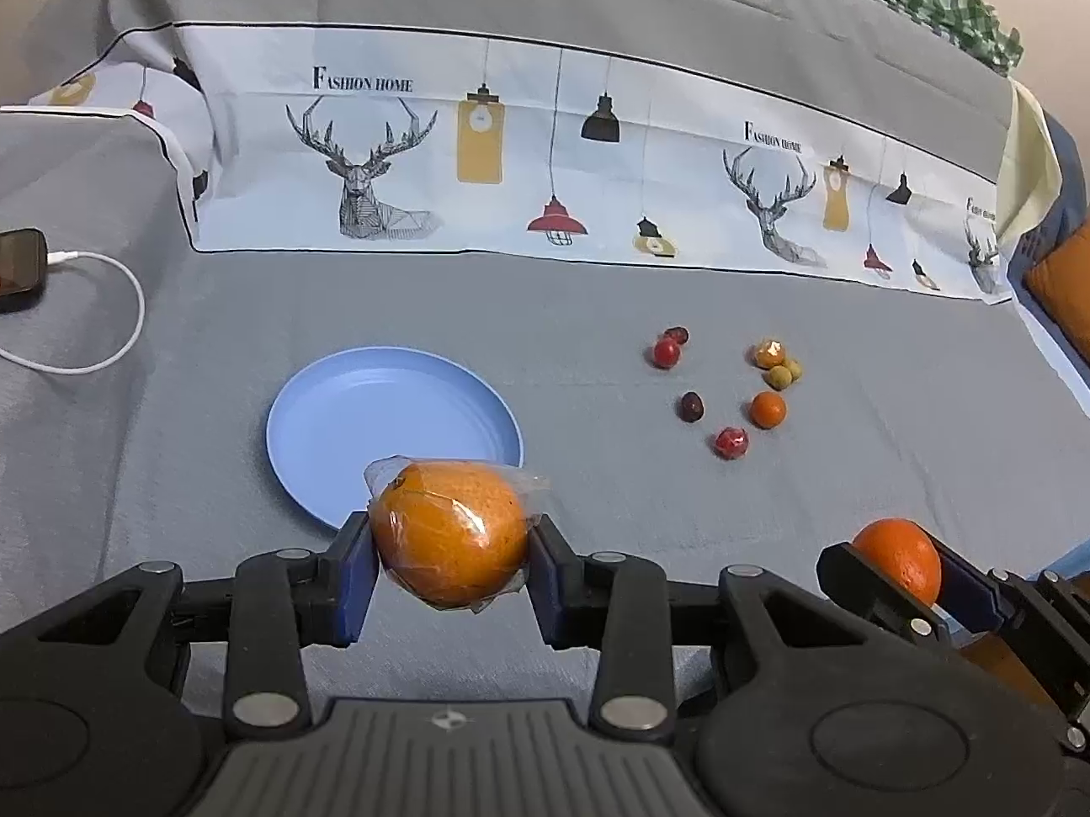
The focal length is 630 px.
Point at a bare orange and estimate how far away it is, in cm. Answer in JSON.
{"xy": [898, 560], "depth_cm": 15.9}
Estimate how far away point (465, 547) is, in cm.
12.1
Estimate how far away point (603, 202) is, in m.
0.823
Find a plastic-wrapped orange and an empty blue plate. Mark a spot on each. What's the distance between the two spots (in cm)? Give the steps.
Plastic-wrapped orange: at (449, 531), depth ≈ 12.2 cm
Empty blue plate: at (380, 421), depth ≈ 51.8 cm
Difference in the image plane ≈ 6.1 cm
Depth difference = 51.8 − 12.2 = 39.6 cm
Straight-line distance = √(difference in the image plane² + depth difference²) = √(6.1² + 39.6²) = 40.1 cm
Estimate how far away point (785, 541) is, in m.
0.483
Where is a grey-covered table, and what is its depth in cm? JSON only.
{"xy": [136, 421], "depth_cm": 47.2}
